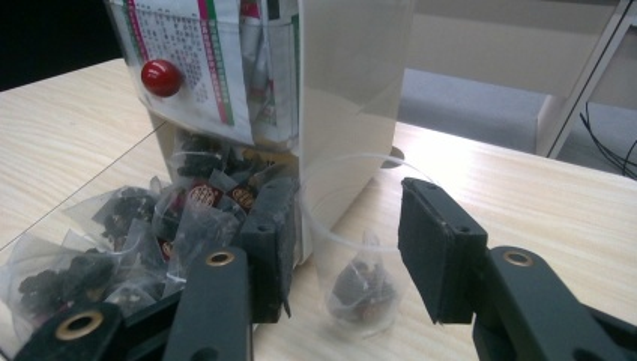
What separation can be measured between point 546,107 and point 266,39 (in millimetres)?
1964

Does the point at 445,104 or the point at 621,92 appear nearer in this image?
the point at 621,92

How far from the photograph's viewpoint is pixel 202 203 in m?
0.195

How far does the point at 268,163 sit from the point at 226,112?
0.058 m

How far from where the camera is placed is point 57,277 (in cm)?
15.9

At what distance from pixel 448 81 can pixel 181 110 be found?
235.7 centimetres

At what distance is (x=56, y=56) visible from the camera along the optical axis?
840 millimetres

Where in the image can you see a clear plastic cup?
(331, 226)

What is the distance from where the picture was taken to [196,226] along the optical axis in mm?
193

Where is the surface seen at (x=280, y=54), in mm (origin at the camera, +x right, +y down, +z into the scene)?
(-16, -54, 141)

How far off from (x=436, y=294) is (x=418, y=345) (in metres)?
0.140

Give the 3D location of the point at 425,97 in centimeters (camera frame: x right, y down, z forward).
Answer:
(67.2, -51.7, 202.8)

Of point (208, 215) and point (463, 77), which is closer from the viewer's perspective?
point (208, 215)

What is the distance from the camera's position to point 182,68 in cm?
15.4

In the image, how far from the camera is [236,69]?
0.142m

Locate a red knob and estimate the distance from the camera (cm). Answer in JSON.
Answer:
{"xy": [161, 77], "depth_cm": 15.0}

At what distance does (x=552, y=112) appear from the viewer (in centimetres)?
150.2

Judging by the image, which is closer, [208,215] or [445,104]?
[208,215]

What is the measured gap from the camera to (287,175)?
20.3 centimetres
